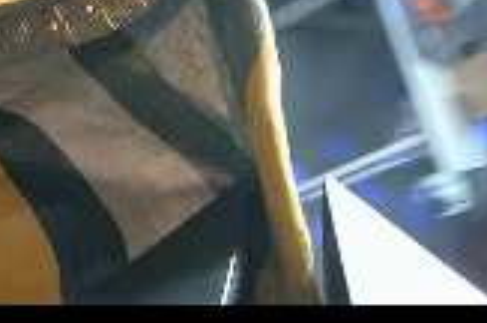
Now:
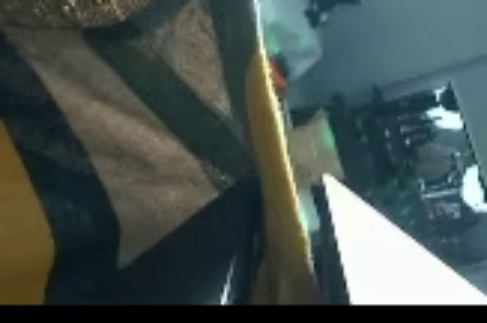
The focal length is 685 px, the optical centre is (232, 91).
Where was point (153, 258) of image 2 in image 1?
on the gripper
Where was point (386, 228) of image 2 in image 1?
on the gripper
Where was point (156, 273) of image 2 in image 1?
on the gripper
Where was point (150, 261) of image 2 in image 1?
on the gripper
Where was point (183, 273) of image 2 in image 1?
on the gripper
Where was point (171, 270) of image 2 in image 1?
on the gripper
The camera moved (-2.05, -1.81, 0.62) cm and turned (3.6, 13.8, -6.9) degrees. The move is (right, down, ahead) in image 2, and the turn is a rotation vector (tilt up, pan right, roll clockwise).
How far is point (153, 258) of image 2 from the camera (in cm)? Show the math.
Same point in image 1: it moves with the camera, so can't triangulate
Depth by eye ≈ 11.6 cm
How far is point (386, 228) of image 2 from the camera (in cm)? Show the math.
Same point in image 1: it moves with the camera, so can't triangulate
Depth by eye ≈ 13.2 cm
